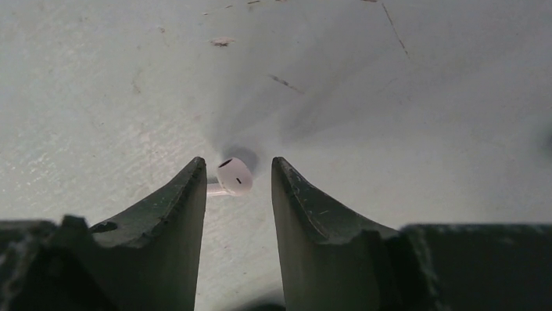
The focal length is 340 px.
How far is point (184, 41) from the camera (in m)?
0.142
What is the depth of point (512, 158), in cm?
15.7
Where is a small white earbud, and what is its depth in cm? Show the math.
Location: (234, 175)
Edge pixels: (229, 158), (229, 194)
Size in pixels = 194 - 158 = 36 px
Physical size ≈ 1.6 cm
Depth = focal length × physical size / size in pixels = 340 × 1.6 / 36 = 15.1 cm
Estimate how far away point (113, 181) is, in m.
0.171
